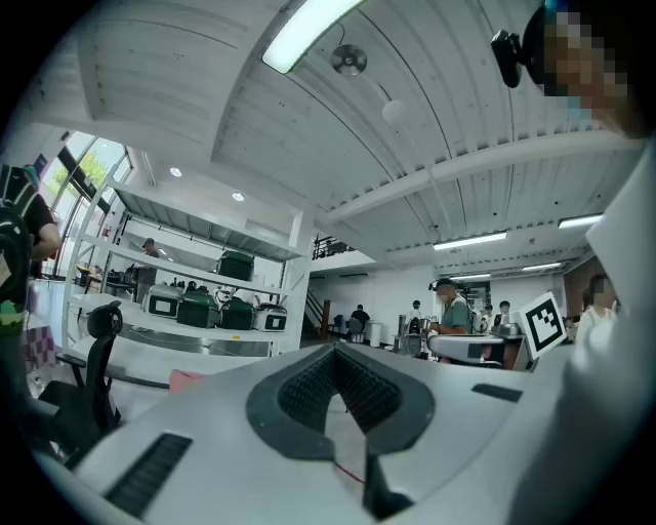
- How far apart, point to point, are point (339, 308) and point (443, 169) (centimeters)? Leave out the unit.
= 517.0
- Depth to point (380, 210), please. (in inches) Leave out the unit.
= 92.9
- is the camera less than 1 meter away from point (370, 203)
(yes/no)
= No
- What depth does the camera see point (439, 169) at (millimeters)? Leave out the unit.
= 1284
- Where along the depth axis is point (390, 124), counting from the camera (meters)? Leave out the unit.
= 1.062
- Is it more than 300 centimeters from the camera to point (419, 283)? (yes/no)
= Yes
